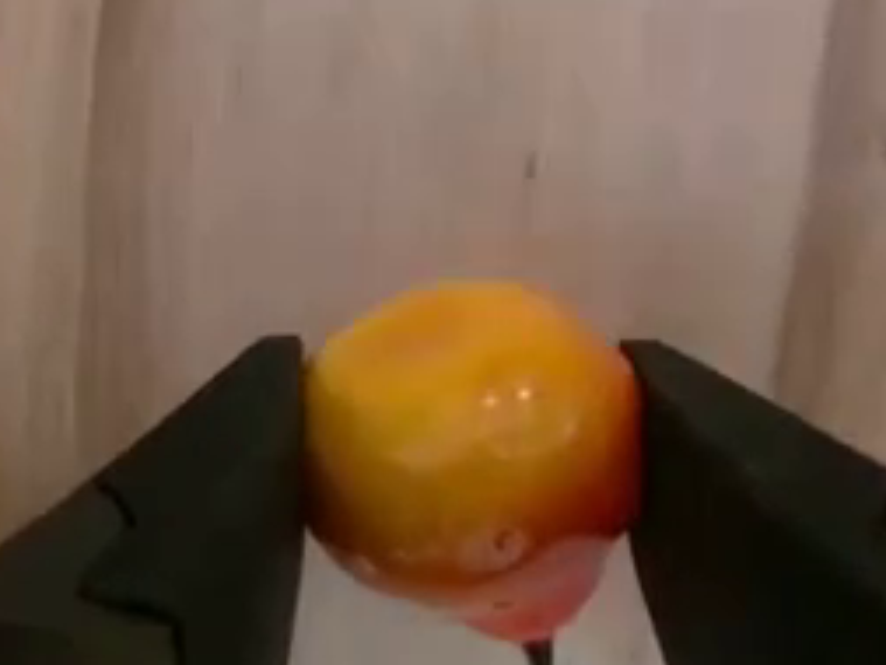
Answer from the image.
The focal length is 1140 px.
Question: how wide would u say the tiny orange-red fruit is
A rough figure will do.
Answer: 3 cm

Question: Depth to the tiny orange-red fruit, please.
A: 4 cm
B: 9 cm
Answer: B: 9 cm

